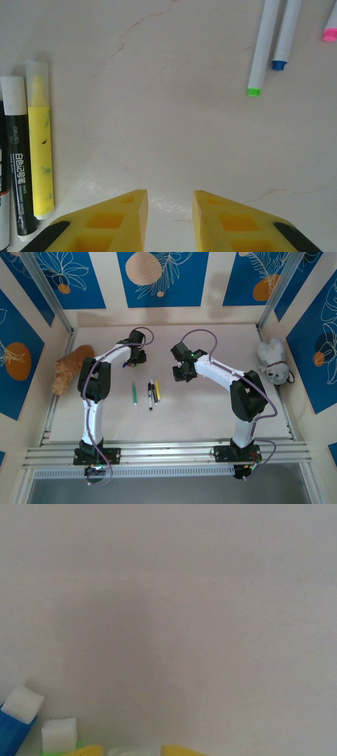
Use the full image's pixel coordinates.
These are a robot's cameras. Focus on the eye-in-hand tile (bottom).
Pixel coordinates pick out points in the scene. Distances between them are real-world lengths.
### How much is the distance from the spot at (131,732) to the spot at (184,696)?
Approximately 2.1 cm

### Can you tell how far the spot at (131,732) is from the camera?
Approximately 10.7 cm

### Need depth of the spot at (184,696) from the camera.
Approximately 11.1 cm

